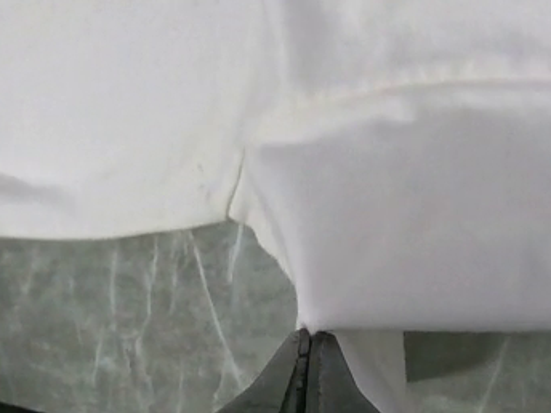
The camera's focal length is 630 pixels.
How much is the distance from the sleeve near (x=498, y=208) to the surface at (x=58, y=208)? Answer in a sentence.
The distance is about 24.5 cm.
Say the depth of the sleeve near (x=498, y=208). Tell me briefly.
19.2 cm, roughly.
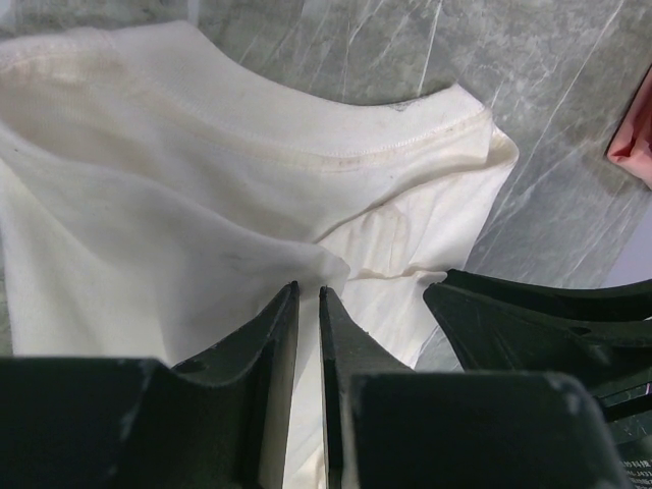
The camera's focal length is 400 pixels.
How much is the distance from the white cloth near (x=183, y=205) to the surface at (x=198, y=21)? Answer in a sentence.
The distance is about 5.8 cm.
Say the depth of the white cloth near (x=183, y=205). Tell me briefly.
13.7 cm, roughly.
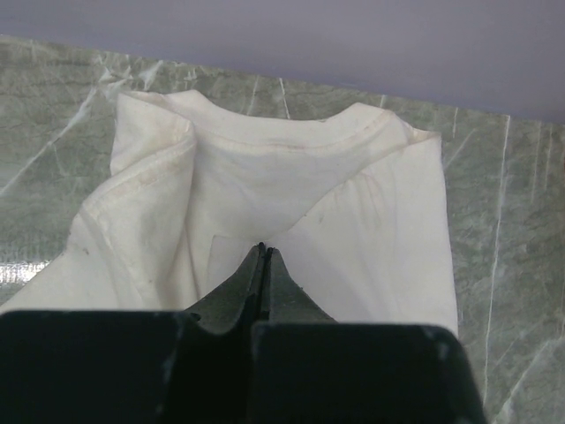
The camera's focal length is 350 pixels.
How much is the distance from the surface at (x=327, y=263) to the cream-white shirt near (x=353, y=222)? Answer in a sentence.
The distance is about 3.6 cm.
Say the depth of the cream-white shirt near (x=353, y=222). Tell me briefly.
25.5 cm, roughly.
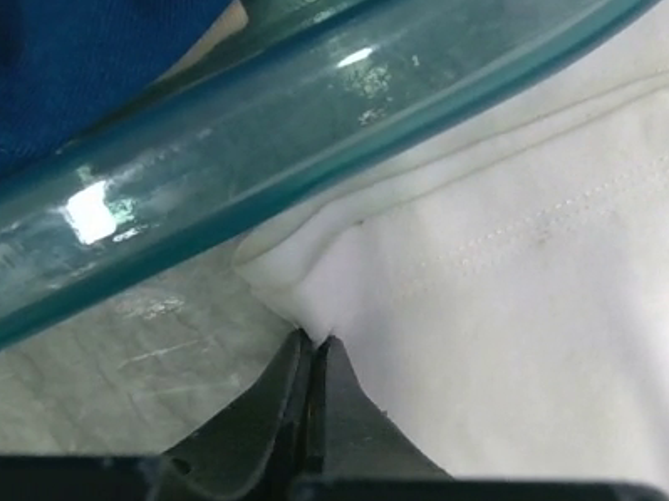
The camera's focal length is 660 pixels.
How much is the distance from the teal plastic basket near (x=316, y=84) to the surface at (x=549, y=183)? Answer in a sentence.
The distance is about 7.9 cm.
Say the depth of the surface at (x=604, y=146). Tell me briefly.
14.9 cm, roughly.
